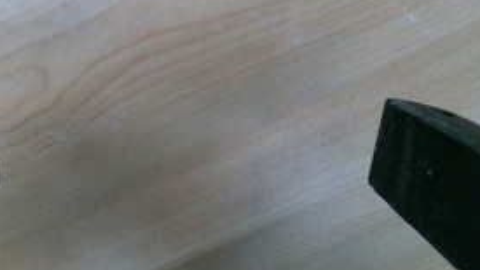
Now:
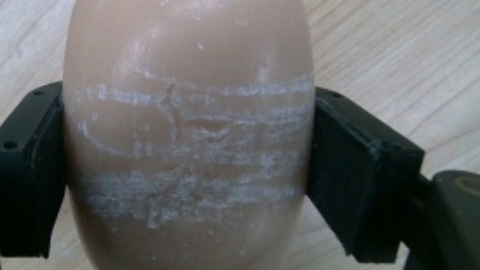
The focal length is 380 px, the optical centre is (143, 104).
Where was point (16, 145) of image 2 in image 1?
on the gripper
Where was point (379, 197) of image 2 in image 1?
on the gripper
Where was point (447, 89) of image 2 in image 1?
out of view
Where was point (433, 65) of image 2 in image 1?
out of view
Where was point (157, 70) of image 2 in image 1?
moved
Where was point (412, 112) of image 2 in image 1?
out of view
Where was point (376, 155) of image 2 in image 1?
on the gripper
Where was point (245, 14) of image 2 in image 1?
out of view
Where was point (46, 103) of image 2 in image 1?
on the gripper
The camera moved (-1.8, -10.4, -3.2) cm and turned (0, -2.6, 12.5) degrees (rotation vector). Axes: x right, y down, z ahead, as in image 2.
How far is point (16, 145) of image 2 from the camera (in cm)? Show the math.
Same point in image 1: it moves with the camera, so can't triangulate
Depth by eye ≈ 6.6 cm
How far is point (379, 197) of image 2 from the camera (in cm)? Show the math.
Same point in image 1: it moves with the camera, so can't triangulate
Depth by eye ≈ 6.4 cm
